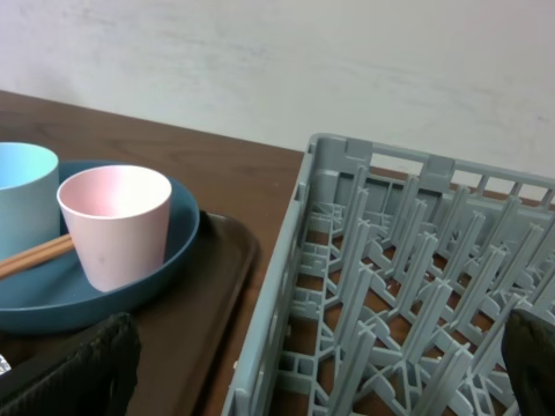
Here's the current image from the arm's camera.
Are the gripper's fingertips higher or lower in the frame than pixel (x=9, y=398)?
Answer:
higher
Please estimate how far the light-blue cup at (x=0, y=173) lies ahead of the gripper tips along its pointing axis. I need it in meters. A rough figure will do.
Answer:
approx. 0.21 m
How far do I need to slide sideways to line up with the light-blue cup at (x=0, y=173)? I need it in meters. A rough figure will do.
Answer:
left 0.25 m
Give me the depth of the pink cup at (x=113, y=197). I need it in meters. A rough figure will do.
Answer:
approx. 0.30 m
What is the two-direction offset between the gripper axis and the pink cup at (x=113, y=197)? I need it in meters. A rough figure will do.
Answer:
left 0.16 m and down 0.05 m
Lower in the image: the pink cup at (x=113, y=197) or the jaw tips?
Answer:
the jaw tips
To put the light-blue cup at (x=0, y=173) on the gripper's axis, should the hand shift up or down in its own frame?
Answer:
down
